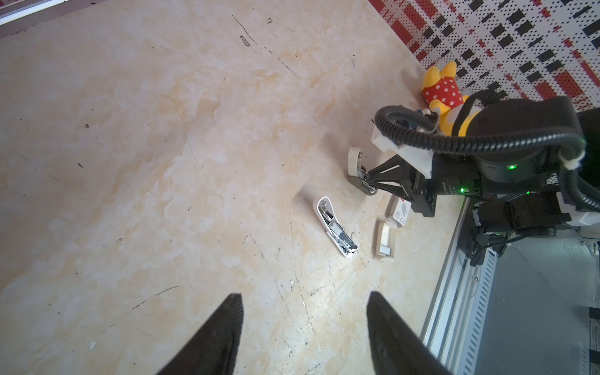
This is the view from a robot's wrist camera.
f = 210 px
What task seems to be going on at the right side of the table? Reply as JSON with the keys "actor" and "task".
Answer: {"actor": "black robot arm", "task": "gripping or handling a small pale object on the table"}
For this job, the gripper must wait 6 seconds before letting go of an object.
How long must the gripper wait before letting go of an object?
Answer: 6 seconds
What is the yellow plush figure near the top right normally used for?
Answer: It is normally used as a toy or a decoration.
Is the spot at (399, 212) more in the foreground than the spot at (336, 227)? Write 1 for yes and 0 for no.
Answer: 0
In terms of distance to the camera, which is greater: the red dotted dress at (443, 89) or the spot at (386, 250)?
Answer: red dotted dress
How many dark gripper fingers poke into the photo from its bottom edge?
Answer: Two dark fingers poke in from the bottom edge.
